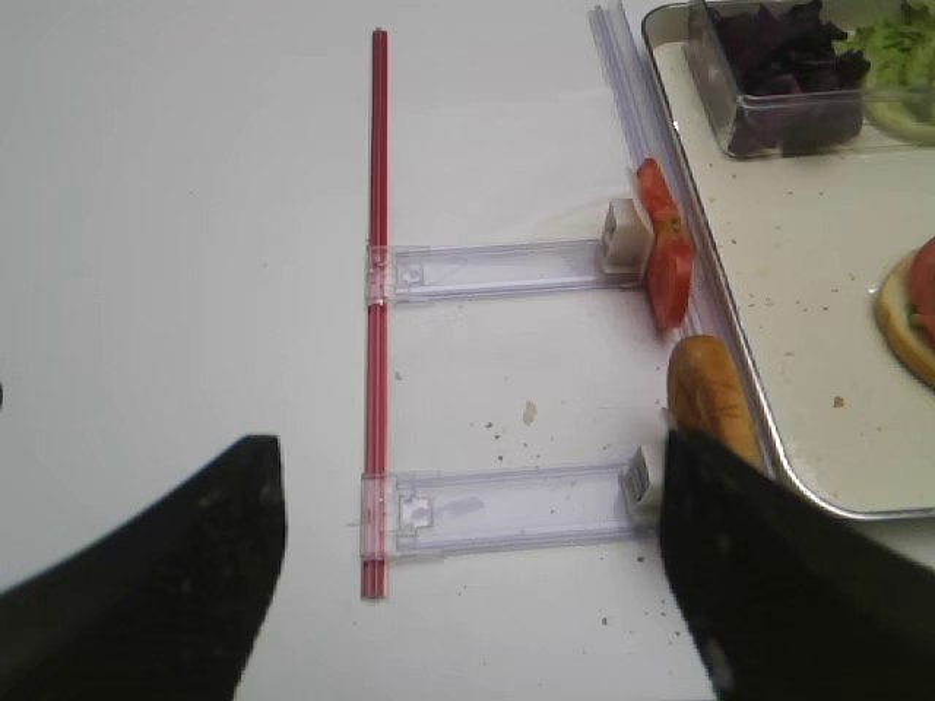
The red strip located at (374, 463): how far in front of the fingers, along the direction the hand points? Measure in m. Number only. 0.193
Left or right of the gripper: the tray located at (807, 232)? right
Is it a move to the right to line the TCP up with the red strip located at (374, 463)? nope
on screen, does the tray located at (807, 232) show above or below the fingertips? above
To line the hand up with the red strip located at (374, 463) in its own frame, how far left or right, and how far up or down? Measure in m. 0.045 left; 0.122 down
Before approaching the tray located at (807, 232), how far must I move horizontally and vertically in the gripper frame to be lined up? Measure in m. 0.196 right; 0.036 down
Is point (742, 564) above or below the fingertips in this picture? below
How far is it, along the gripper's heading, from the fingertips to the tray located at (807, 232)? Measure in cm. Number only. 29.8
